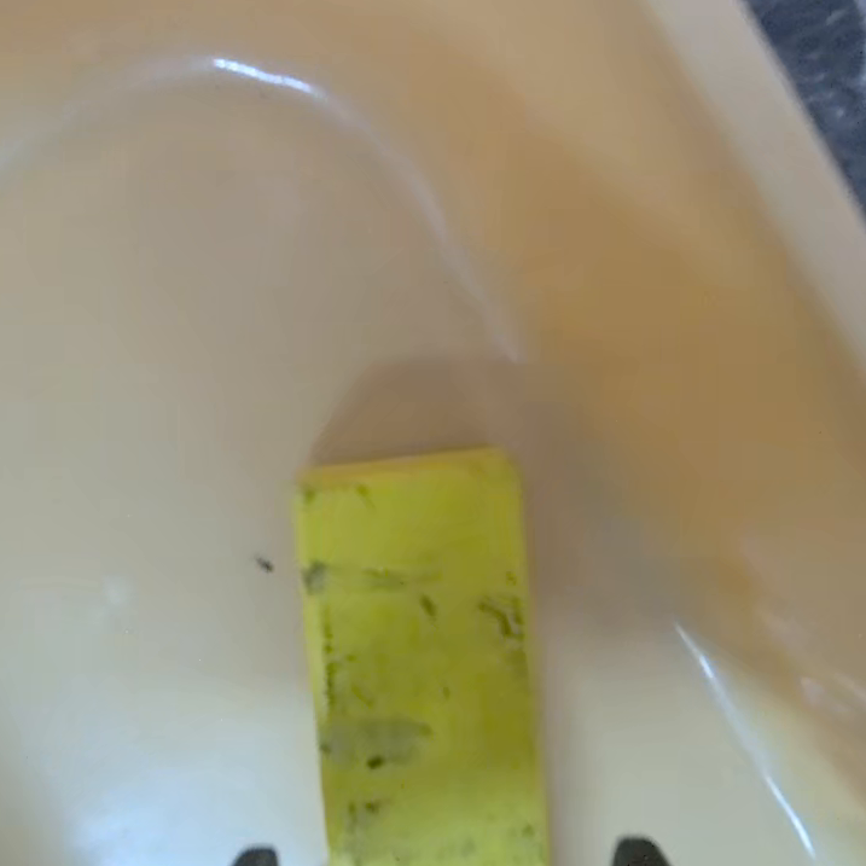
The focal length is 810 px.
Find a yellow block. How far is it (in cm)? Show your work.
Pixel: (404, 529)
Opposite edges: (326, 816), (544, 798)
Apparent span = sqrt((544 - 326)^2 + (816 - 798)^2) = 219 px
True span ≈ 2.9 cm
Distance = focal length * true span / apparent span = 810 * 2.9 / 219 = 10.7 cm
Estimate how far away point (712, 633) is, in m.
0.122
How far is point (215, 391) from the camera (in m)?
0.115
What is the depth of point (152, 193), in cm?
11.1
